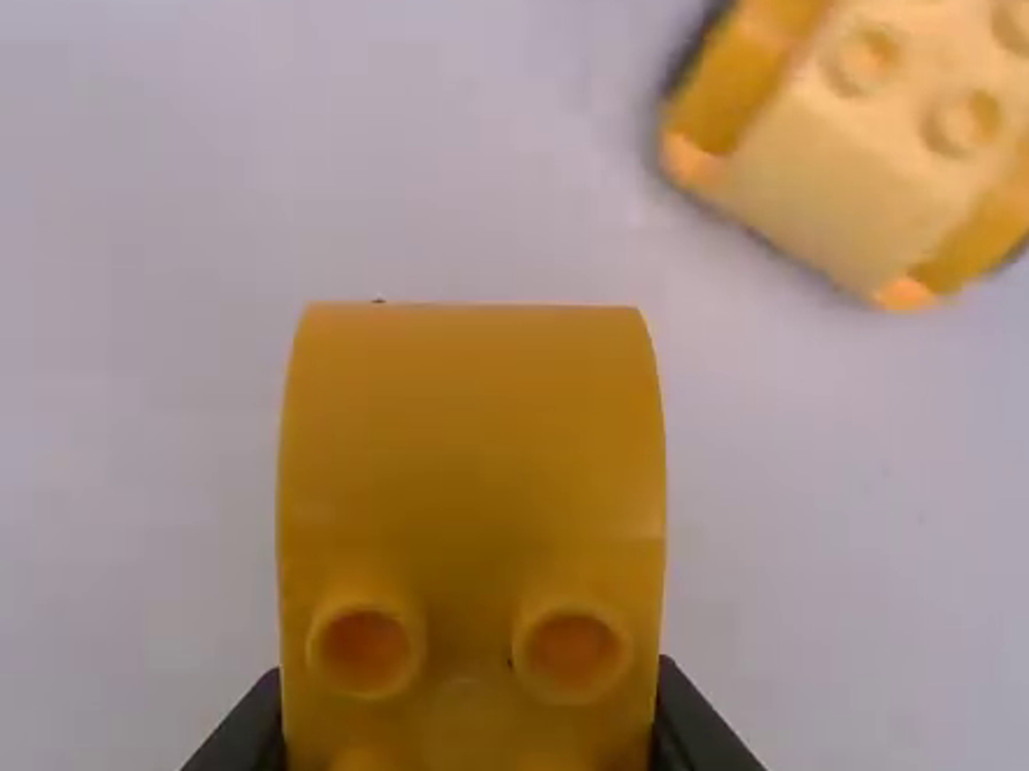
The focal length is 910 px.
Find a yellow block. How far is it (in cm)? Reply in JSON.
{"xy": [473, 446], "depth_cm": 7.3}
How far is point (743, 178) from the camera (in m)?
0.143
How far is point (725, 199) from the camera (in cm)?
15.1
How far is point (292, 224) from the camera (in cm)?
17.9
